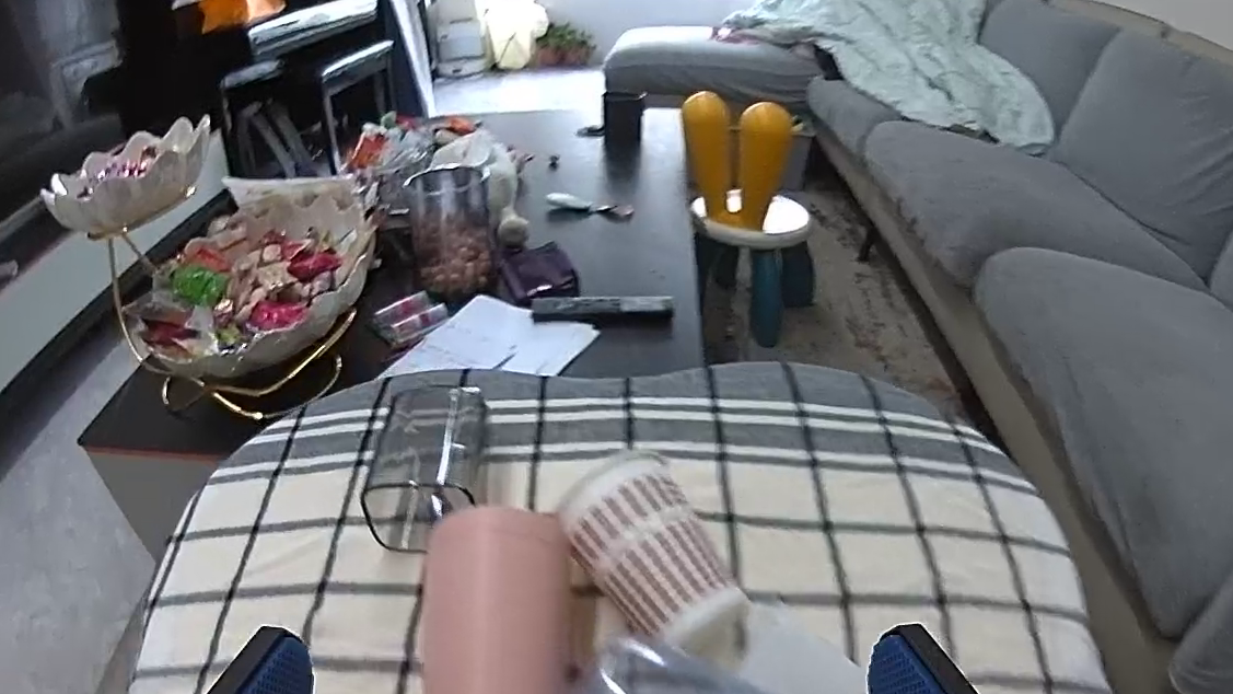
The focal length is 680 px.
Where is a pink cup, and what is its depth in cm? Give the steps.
Location: (488, 634)
Edge pixels: (420, 630), (575, 641)
Apparent size = √((575 - 420)² + (641 - 630)²) = 155 px
Real size ≈ 7.0 cm
Distance from the camera = focal length × real size / apparent size = 680 × 7.0 / 155 = 30.7 cm
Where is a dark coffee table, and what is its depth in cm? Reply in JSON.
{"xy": [644, 212], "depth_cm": 99.3}
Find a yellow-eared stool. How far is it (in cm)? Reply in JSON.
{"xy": [736, 239], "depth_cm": 129.0}
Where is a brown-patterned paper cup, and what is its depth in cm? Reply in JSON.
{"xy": [650, 542], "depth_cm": 31.7}
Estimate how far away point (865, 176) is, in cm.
159.5
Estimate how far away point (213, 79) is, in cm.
178.5
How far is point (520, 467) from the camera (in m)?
0.44
